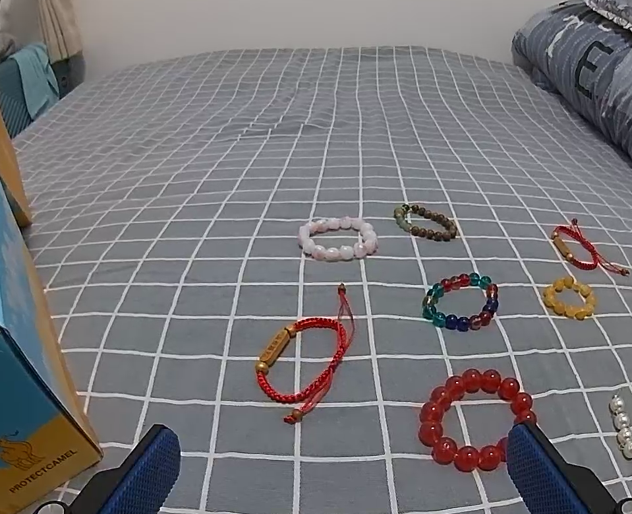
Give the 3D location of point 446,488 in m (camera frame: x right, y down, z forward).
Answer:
(0.068, 0.119, 0.178)

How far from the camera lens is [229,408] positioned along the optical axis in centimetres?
23.1

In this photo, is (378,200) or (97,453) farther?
(378,200)

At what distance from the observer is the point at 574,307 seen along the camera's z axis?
0.946 feet

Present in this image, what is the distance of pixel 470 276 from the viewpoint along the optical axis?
32.3 centimetres

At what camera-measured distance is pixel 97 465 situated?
19.6cm

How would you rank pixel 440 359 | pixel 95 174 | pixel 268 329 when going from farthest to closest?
1. pixel 95 174
2. pixel 268 329
3. pixel 440 359

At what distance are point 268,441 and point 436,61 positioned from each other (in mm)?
1121

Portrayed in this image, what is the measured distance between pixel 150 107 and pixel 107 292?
712 millimetres

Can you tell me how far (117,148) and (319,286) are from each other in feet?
1.894

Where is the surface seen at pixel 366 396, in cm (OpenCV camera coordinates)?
(3.0, 8.4, 23.4)

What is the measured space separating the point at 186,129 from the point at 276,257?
501 mm

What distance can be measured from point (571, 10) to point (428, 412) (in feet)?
3.942

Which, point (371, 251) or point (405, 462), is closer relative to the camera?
point (405, 462)

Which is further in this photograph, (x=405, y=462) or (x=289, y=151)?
(x=289, y=151)

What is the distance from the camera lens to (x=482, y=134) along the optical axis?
695mm

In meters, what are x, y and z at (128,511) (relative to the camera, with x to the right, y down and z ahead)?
(-0.043, 0.054, 0.070)

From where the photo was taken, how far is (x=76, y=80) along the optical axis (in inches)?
46.40

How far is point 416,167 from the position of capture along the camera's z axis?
54.3 cm

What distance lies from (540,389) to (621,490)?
0.091 meters

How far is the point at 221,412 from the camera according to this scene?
22.8 centimetres

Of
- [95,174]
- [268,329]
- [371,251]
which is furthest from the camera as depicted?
[95,174]

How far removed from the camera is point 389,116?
2.473ft
